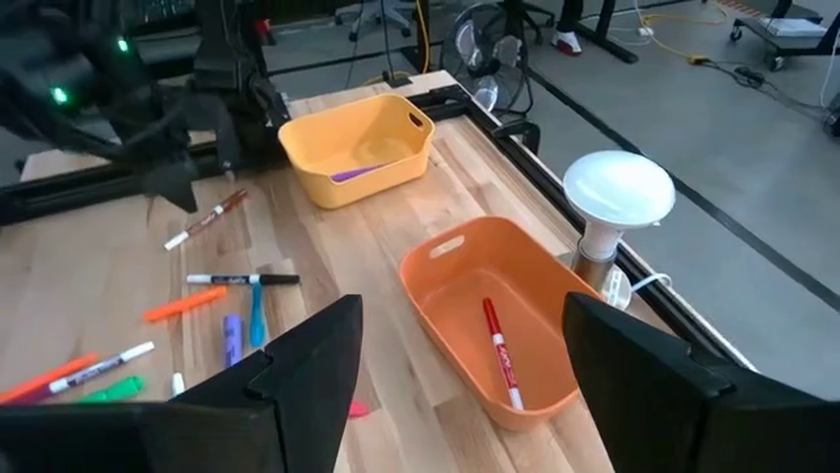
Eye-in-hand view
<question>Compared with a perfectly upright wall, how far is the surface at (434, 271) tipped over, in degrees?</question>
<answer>7</answer>
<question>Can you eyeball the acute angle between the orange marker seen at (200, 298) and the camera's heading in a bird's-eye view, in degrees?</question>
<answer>66</answer>
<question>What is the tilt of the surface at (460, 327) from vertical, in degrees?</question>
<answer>89</answer>
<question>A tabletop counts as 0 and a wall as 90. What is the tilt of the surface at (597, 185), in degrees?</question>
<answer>16</answer>
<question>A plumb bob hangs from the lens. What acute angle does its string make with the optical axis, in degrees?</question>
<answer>45</answer>
